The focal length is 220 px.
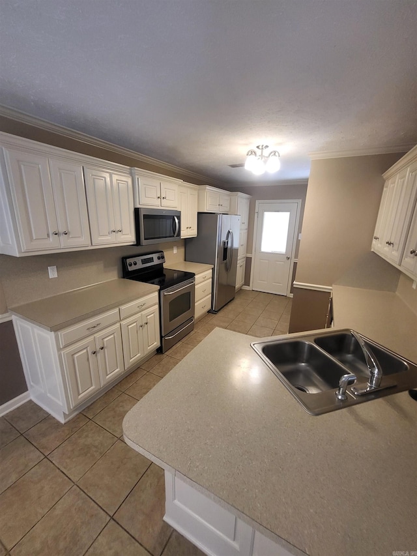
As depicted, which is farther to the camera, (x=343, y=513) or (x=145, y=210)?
(x=145, y=210)

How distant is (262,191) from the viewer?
4.70m

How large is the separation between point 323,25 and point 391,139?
1.73m

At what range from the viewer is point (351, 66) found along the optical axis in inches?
43.2

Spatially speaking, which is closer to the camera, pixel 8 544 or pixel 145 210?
pixel 8 544

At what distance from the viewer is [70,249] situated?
1.90 metres

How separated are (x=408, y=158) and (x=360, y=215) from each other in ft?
2.83

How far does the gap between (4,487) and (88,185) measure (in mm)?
2238

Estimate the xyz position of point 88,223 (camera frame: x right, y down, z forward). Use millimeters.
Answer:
(-1103, -505, 2029)

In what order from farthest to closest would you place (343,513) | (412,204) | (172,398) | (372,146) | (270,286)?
(270,286) → (372,146) → (412,204) → (172,398) → (343,513)

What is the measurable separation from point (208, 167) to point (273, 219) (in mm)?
1997

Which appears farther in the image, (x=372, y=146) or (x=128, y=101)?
(x=372, y=146)

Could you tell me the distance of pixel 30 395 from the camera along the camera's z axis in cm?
203

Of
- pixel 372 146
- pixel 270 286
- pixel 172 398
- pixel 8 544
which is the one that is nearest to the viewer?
pixel 172 398

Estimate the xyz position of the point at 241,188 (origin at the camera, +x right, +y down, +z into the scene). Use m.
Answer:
(0.74, -2.02, 4.94)

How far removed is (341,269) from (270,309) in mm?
1776

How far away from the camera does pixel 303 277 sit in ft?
9.32

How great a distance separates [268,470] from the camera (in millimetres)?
694

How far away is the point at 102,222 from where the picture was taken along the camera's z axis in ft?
7.05

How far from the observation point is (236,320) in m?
3.75

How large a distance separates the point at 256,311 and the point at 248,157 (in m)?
2.69

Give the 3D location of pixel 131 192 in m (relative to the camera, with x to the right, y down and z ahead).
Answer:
(-0.85, -0.94, 2.41)

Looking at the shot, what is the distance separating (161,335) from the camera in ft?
8.88
